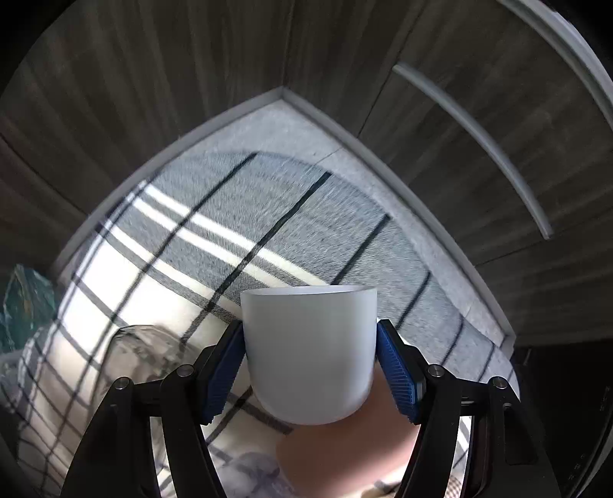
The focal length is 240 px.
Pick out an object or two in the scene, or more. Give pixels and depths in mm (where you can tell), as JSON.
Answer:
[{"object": "pink cup", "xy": [345, 452]}, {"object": "cloth", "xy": [199, 238], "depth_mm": 165}, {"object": "clear glass", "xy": [142, 356]}, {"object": "white cup", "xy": [310, 353], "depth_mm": 86}]

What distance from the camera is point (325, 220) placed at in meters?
0.185

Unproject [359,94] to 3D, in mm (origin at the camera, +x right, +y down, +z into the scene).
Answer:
(143, -491, 547)

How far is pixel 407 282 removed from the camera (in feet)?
0.607

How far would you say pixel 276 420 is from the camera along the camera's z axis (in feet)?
0.473

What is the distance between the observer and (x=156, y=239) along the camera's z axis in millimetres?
158

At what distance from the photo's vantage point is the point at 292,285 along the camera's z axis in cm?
16.9

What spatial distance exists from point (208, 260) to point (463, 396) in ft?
0.566

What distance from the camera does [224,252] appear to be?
0.545ft

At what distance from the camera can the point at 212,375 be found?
0.071 meters

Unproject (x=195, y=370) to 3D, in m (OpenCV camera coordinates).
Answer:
(-0.042, 0.039, 0.072)

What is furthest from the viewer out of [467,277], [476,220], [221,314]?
[467,277]

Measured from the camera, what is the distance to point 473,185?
0.485m

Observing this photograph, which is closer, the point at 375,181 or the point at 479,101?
the point at 479,101

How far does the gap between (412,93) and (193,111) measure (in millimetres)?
627

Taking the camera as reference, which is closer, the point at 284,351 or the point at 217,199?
the point at 284,351

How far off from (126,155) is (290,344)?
2.419 feet

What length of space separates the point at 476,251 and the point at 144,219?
804 millimetres
